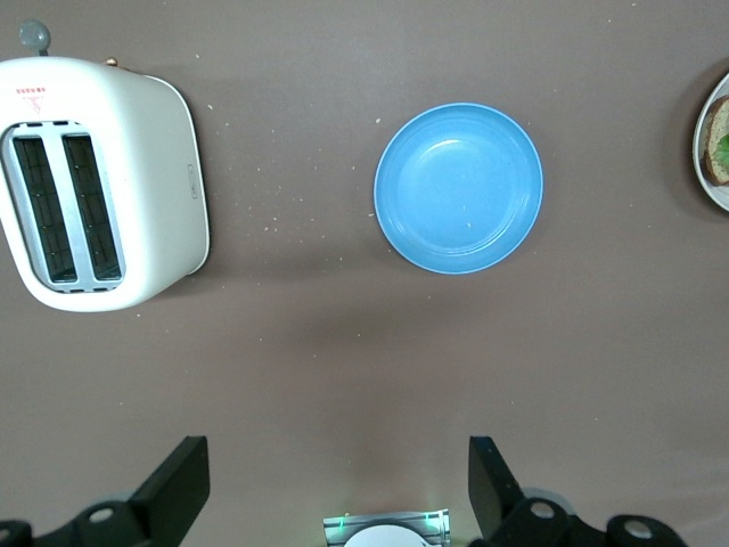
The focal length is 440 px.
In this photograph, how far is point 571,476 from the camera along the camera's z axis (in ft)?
2.172

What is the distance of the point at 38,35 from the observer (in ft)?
1.165

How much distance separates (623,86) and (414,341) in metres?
0.397

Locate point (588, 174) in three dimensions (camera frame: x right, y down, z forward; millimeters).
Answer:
(268, -126, 535)

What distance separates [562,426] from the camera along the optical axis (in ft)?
2.090

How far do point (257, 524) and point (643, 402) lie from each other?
0.606 metres

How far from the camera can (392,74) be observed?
50.2cm

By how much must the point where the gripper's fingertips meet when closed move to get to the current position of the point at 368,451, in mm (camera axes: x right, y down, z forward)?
(10, 193, 484)

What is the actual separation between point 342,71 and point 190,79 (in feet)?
0.570

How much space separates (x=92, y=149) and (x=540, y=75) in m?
0.477

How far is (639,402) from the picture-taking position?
2.055 ft

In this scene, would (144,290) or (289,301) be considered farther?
(289,301)

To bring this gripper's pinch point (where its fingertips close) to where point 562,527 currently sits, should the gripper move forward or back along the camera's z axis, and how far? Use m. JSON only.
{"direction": "back", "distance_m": 0.066}

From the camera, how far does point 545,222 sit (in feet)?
1.810

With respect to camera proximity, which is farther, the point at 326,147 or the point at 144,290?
the point at 326,147

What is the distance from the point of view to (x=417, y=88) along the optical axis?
0.506 metres

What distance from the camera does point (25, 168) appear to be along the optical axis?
38.5cm

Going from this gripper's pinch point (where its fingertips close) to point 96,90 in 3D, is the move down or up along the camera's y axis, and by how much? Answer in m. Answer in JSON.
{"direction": "up", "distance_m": 0.216}

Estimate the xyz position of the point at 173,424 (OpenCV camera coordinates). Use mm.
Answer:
(-281, 211, 633)

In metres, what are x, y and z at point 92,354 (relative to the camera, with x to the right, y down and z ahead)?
(-0.379, 0.105, 0.601)

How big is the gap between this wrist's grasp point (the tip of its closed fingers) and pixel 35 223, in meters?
0.384

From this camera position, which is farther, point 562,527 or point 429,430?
point 429,430

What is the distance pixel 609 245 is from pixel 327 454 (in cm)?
48.4

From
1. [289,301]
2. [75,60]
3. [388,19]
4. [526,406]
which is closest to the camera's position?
[75,60]

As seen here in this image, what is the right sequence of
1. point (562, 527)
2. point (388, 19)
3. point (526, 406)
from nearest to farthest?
point (562, 527), point (388, 19), point (526, 406)

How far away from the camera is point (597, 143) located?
1.720 feet

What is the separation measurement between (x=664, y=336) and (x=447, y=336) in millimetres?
299
